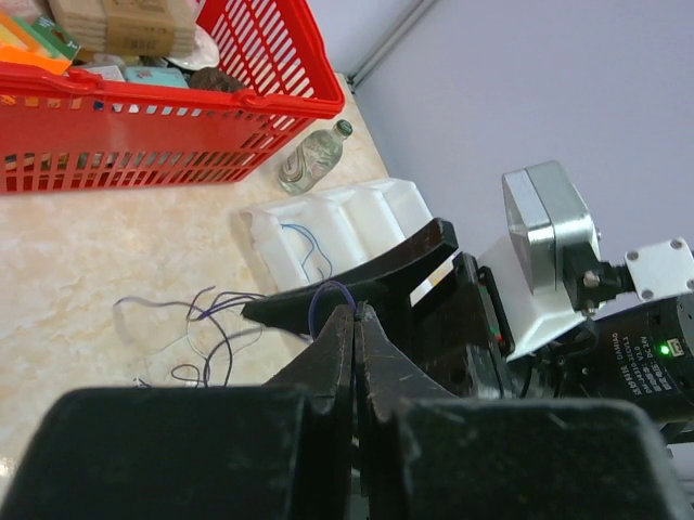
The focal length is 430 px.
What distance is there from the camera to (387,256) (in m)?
0.228

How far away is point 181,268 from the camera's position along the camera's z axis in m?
0.575

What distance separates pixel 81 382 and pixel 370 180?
0.638 m

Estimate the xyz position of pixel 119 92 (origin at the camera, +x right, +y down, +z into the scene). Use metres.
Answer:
(-0.196, -0.142, 0.353)

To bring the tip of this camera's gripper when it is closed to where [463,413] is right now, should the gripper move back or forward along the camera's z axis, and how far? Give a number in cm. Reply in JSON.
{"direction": "back", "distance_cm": 11.6}

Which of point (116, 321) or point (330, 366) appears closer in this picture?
point (330, 366)

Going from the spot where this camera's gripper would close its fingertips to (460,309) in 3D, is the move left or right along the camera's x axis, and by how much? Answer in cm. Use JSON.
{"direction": "right", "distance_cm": 5.0}

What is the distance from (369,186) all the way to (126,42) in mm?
460

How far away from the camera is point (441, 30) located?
0.879 m

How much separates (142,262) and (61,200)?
4.65 inches

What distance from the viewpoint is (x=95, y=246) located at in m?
0.518

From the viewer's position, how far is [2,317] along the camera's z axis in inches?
17.12

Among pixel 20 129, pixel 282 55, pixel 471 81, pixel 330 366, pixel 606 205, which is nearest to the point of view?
pixel 330 366

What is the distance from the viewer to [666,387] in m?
0.184

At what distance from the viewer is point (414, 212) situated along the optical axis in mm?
860

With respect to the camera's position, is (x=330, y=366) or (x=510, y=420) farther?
(x=330, y=366)

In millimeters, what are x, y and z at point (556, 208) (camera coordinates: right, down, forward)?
(78, -20, 160)

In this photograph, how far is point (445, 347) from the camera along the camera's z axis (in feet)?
0.660

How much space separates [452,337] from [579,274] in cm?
6.4

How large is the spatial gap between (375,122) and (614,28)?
52.0 centimetres

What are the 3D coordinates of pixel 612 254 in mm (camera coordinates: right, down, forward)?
(457, -12, 739)

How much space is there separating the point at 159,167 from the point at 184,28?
0.178m

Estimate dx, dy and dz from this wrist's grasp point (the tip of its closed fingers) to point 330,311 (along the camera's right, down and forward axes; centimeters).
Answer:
(-1.3, 0.9, 8.6)

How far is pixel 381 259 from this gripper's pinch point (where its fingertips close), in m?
0.084

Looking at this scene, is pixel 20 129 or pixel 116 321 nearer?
pixel 20 129

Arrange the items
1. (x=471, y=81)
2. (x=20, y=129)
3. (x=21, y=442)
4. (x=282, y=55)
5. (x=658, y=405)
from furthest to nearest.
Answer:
(x=471, y=81), (x=282, y=55), (x=21, y=442), (x=20, y=129), (x=658, y=405)

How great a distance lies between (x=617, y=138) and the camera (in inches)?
27.41
